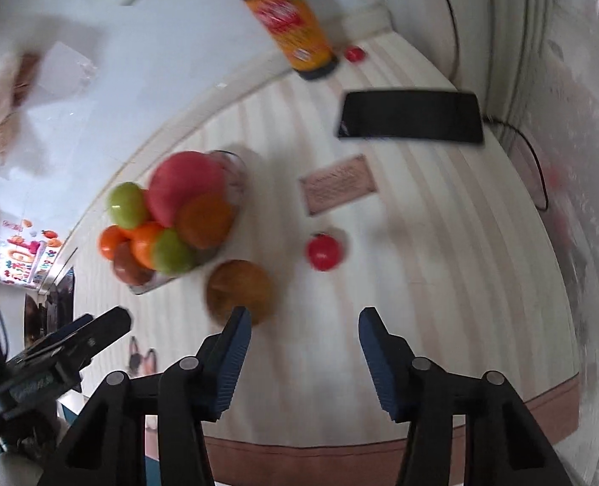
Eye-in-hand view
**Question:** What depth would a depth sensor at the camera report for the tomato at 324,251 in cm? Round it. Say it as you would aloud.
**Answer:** Twenty-two centimetres.

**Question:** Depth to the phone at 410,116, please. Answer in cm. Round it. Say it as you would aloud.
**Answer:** Twenty-three centimetres.

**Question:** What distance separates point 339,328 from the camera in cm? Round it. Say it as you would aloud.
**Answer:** Twenty-two centimetres.

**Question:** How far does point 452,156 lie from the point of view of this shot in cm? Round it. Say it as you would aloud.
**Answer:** Twenty-one centimetres.

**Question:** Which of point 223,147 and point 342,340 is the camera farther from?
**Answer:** Point 223,147.

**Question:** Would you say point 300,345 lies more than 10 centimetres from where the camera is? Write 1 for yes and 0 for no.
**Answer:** 1

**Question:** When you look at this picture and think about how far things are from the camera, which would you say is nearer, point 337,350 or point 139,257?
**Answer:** Point 337,350.

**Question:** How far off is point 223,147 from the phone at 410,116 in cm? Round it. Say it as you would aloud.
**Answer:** Twenty-five centimetres.

